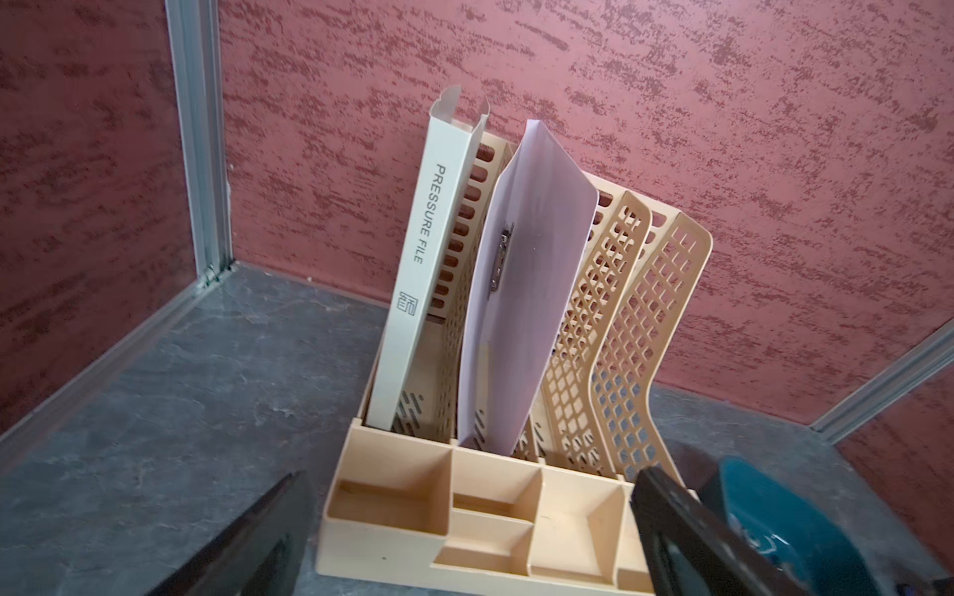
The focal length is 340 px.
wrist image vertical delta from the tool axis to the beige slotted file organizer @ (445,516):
down 15.4 cm
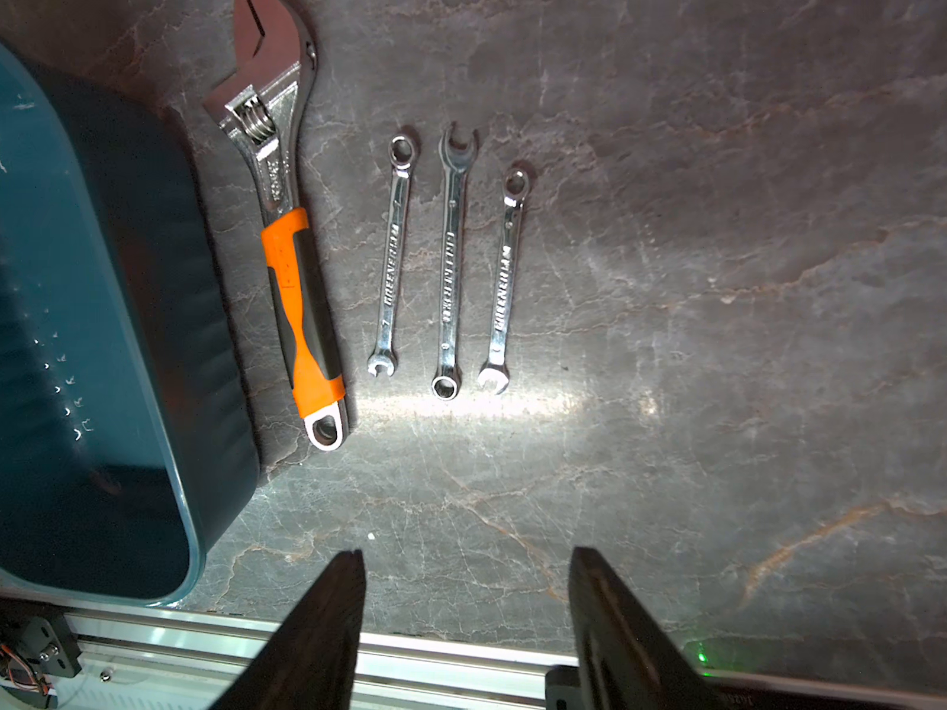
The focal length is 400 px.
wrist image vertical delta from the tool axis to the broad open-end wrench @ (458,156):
up 8.0 cm
